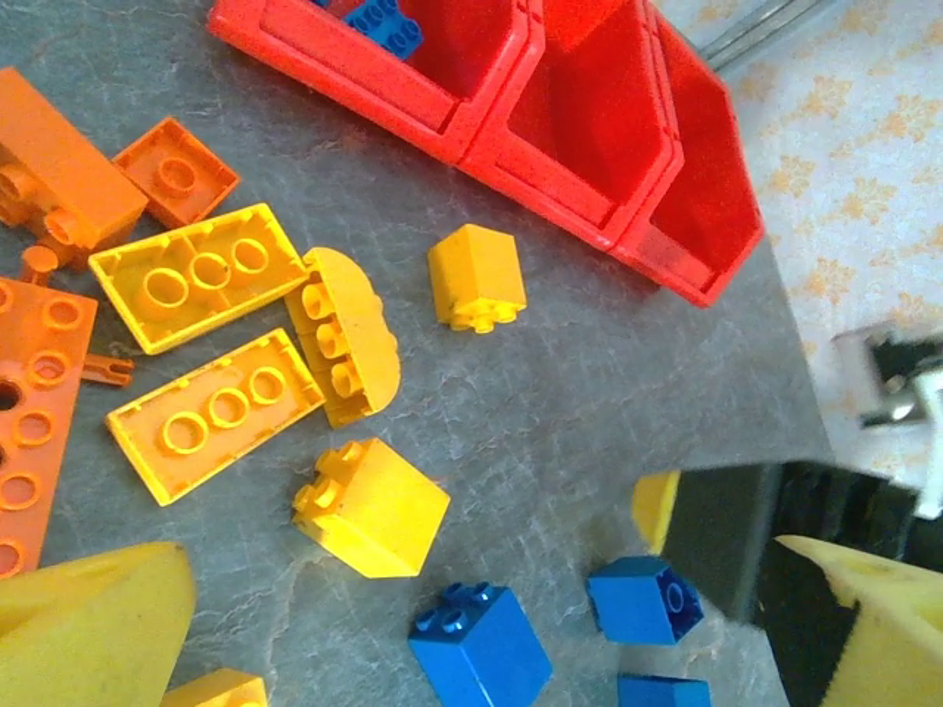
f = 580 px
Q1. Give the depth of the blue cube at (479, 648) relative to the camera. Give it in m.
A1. Its depth is about 0.203 m.

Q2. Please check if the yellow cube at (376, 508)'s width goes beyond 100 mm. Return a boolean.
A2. false

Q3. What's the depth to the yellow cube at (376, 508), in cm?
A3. It's roughly 19.3 cm from the lens.

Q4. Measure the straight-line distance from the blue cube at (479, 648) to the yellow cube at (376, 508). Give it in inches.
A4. About 2.5 in, straight-line.

